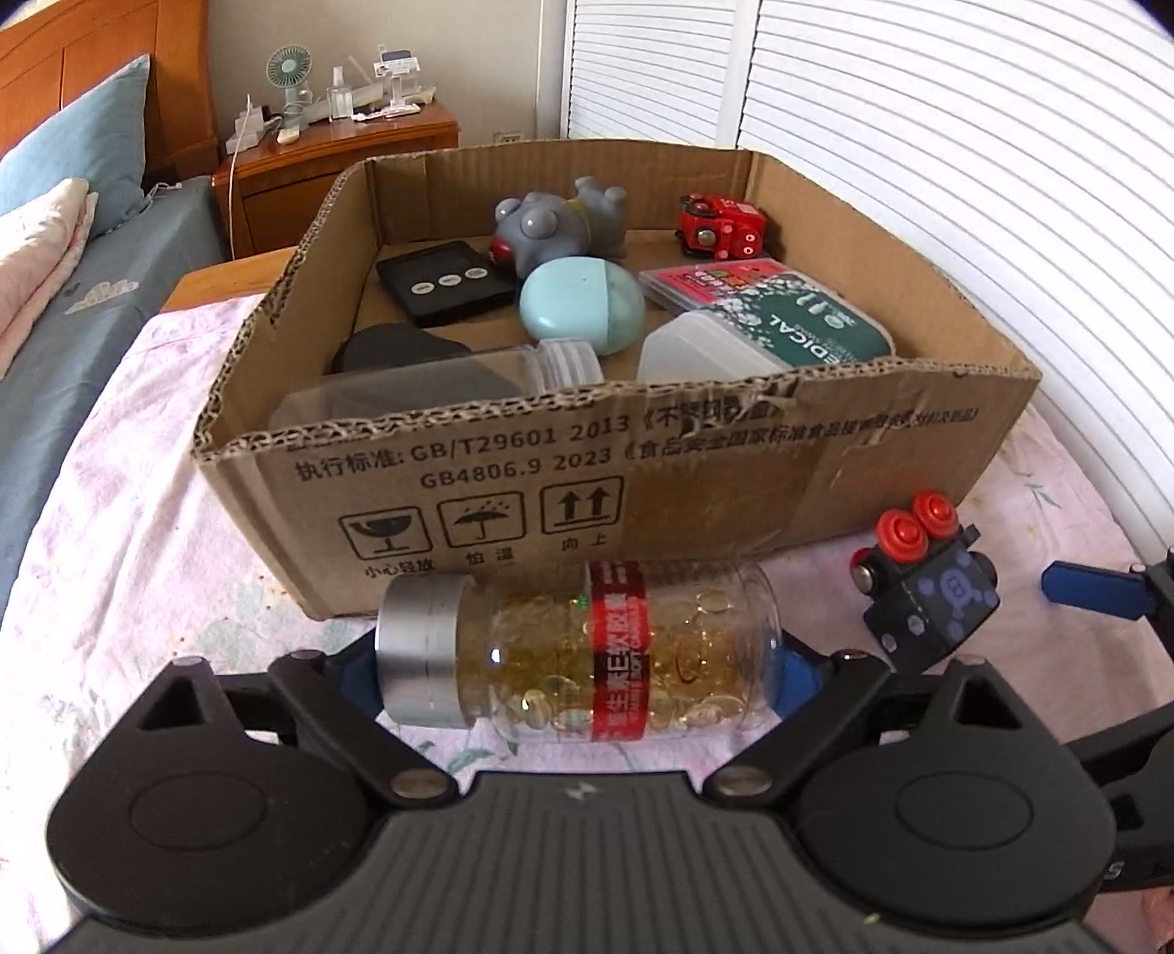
> Find the true width of the bottle located at 621,650. Answer in millimeters. Answer in JSON.
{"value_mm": 41}
> Tell me which of the red toy car located at 719,227 and the bottle located at 621,650 sits nearer to the lens. Answer in JSON.
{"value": "bottle"}
> What distance separates the cardboard box from the camera? Answer in millimeters. Answer in JSON.
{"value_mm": 124}
> How long would a straight line from the red toy car located at 719,227 to the cardboard box located at 621,468 be? Answer in millimeters. Answer in JSON.
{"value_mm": 215}
